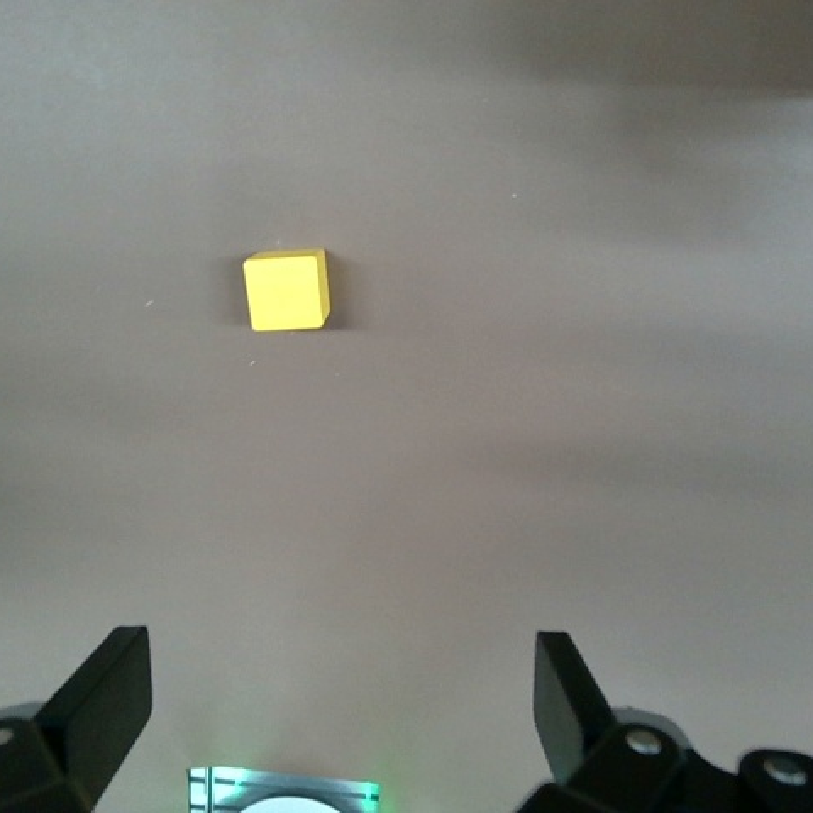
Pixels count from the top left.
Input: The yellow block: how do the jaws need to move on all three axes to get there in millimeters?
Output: Left by 60mm, up by 114mm, forward by 298mm.
